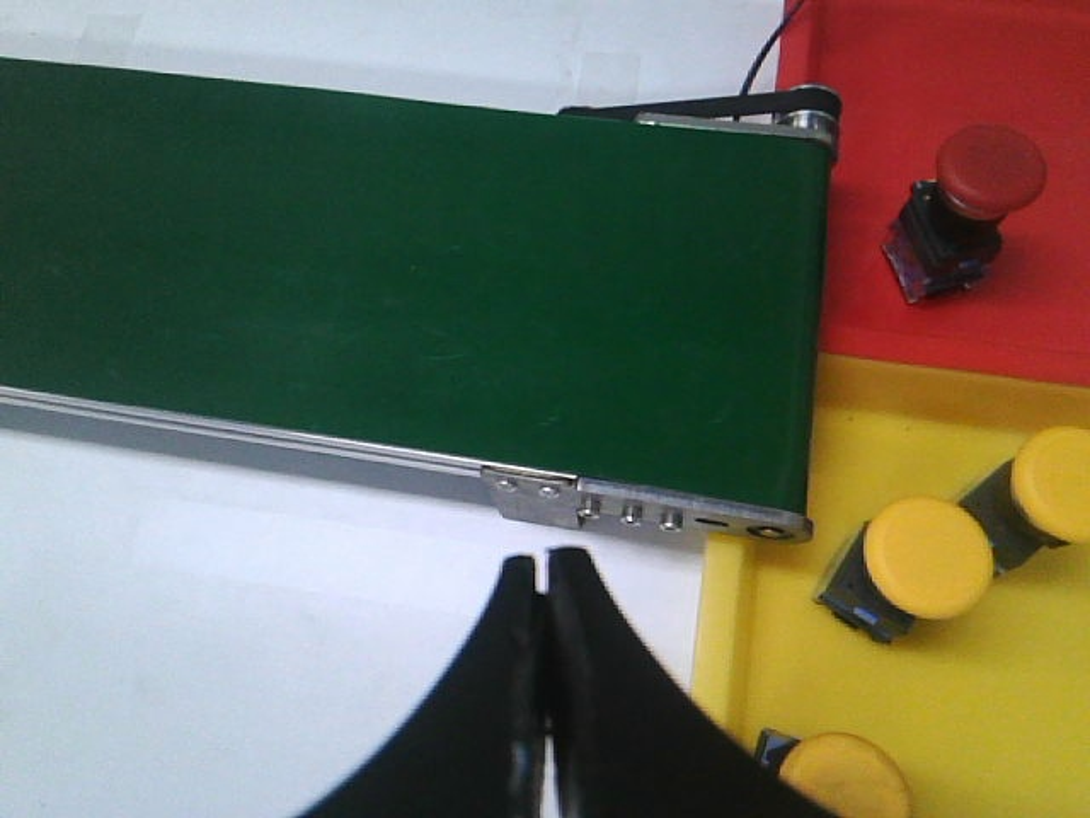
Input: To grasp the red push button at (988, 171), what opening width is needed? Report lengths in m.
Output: 0.04 m.
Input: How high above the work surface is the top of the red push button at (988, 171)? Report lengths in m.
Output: 0.08 m.
